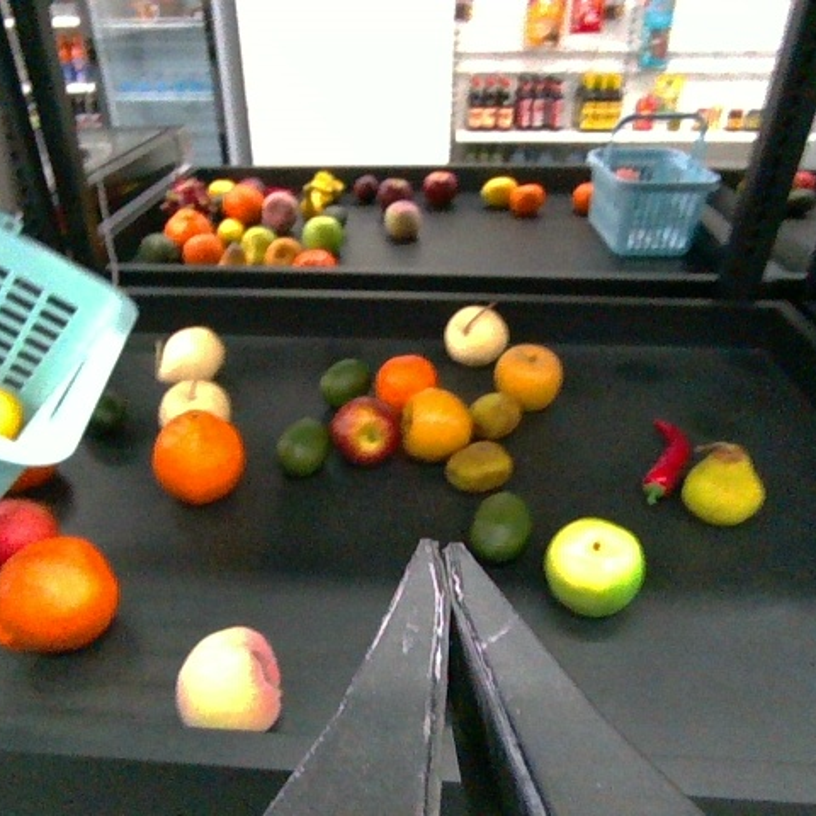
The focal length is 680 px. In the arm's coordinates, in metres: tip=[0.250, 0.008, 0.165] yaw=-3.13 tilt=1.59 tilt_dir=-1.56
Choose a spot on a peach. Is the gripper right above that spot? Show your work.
Peach: at (228, 680)
Where the gripper would land: below the picture
Offset right in the picture ≈ -0.128 m
Offset up in the picture ≈ 0.253 m
Picture right, in the arm's axes = (cos(yaw), sin(yaw)) = (cos(-3.13), sin(-3.13)) = (-1.000, -0.012)
Picture up, in the arm's axes = (-sin(yaw), cos(yaw)) = (0.012, -1.000)
Move = offset right × picture right + offset up × picture up = -0.128 × (-1.000, -0.012) + 0.253 × (0.012, -1.000) = (0.131, -0.251) m
Target = tip + move = (0.250, 0.008) + (0.131, -0.251) = (0.381, -0.243) m
Distance to move = √(0.131² + (-0.251)²) = 0.283 m
Lined up (within 0.02 m)? 0.283 ≥ 0.02, so no
